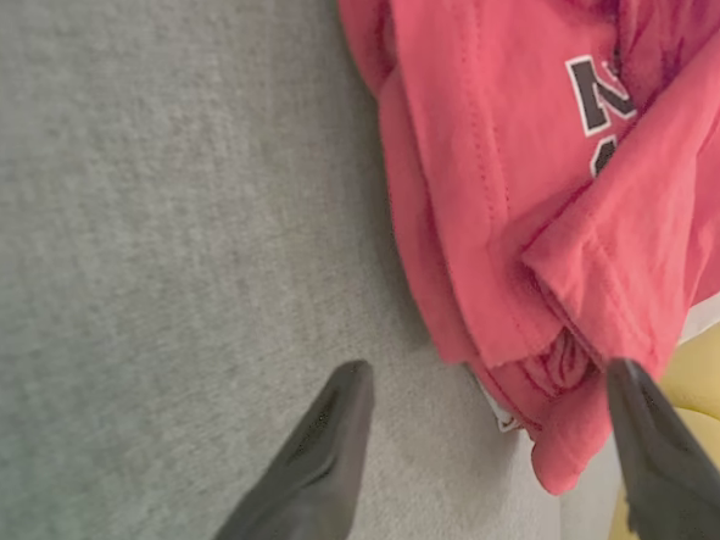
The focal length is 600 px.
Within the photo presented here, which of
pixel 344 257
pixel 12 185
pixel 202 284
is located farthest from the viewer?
pixel 344 257

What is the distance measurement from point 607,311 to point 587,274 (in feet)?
0.05

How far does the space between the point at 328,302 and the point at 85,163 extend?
0.06 m

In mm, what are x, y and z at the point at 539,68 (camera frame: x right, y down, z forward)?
(38, -43, 127)

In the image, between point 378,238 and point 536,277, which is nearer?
point 536,277

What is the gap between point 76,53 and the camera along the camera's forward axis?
0.10 meters

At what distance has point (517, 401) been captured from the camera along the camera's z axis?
0.19m

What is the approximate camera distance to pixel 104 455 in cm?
10.8

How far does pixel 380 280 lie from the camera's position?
0.548 feet

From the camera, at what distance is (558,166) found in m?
0.13

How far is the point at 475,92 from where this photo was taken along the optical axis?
0.396ft

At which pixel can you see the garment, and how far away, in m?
(547, 135), 0.127 m

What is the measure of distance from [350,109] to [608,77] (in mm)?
64

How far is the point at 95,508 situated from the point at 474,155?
0.10 meters

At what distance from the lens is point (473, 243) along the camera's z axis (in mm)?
130

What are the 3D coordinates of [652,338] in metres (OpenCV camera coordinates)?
(0.087, 0.020, 0.166)

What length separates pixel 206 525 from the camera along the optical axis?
0.407ft

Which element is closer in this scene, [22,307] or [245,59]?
[22,307]
